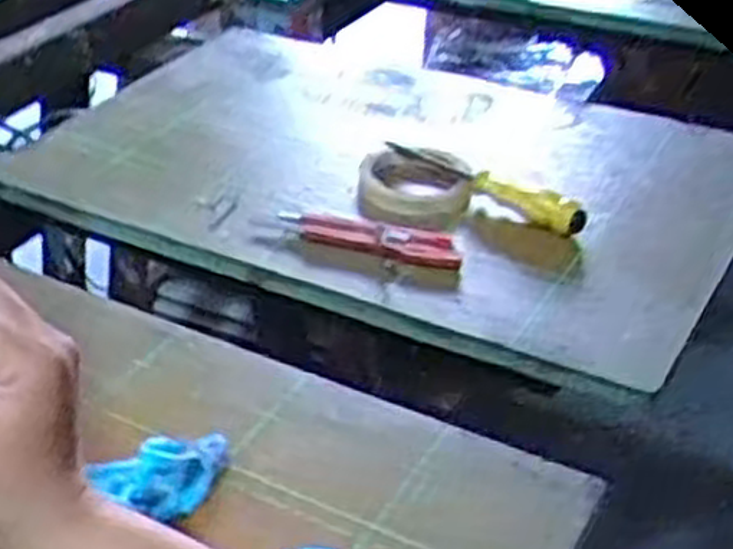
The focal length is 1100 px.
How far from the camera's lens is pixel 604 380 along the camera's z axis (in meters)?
0.71

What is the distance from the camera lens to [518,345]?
740 millimetres

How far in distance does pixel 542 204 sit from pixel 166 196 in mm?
294

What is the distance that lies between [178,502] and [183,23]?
89.5 cm

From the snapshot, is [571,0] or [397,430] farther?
[571,0]

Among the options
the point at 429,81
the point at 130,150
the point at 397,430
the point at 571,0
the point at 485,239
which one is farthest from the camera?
the point at 571,0

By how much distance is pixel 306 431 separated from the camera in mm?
669

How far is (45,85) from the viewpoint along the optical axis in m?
1.19

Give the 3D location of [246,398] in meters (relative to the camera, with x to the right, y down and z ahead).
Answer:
(-0.076, 0.079, 0.692)

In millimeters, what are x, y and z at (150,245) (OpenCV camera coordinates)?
(-171, -24, 863)

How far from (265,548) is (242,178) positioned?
0.40m

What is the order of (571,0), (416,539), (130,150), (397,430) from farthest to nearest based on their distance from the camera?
(571,0), (130,150), (397,430), (416,539)

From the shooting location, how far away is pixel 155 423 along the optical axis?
26.59 inches

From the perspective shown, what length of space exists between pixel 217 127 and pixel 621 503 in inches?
20.68

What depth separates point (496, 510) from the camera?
2.006 feet

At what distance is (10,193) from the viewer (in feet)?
3.03

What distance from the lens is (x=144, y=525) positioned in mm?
421

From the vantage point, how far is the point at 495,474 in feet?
2.07

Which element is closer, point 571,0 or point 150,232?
point 150,232

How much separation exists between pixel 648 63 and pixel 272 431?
0.75 m

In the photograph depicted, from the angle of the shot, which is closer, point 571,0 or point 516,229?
point 516,229

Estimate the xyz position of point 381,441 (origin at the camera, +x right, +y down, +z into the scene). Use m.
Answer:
(0.009, 0.101, 0.660)
